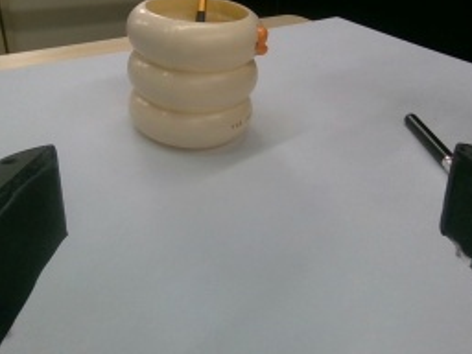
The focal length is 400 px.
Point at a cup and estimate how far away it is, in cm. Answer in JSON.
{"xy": [190, 63], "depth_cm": 27.1}
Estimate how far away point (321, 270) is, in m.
0.223
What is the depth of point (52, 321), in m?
0.184
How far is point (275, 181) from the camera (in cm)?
28.9
